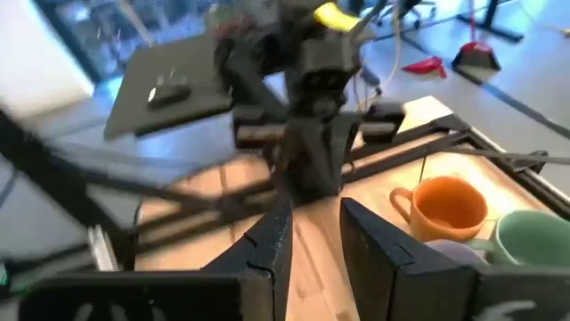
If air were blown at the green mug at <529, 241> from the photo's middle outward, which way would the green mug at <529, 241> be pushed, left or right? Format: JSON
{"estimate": "right"}

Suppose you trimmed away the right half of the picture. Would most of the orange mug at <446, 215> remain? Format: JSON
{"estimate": "no"}

